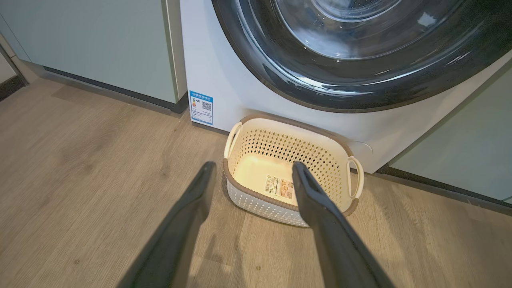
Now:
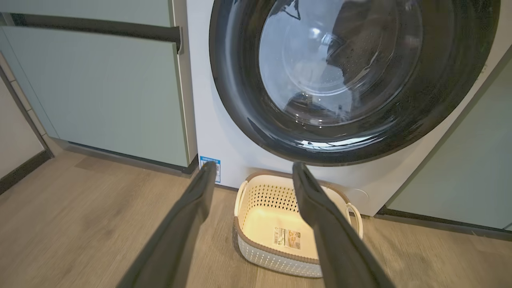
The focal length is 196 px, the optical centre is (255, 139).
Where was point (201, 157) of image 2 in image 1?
[191, 93]
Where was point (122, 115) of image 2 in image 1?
[95, 32]
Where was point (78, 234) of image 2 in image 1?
[56, 166]
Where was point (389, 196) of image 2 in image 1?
[395, 154]
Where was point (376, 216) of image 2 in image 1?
[374, 174]
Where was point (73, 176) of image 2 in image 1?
[50, 106]
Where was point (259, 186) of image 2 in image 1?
[254, 131]
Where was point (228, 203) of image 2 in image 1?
[219, 147]
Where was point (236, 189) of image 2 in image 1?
[228, 132]
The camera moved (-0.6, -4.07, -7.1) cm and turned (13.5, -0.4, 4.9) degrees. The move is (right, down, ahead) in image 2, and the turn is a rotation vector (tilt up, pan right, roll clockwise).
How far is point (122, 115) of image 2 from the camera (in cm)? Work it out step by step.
In image 1: (95, 32)
Lens distortion: too large to triangulate
Estimated depth ≈ 56.4 cm
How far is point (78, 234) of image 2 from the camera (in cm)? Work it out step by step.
In image 1: (56, 166)
Lens distortion: too large to triangulate
Estimated depth ≈ 53.9 cm
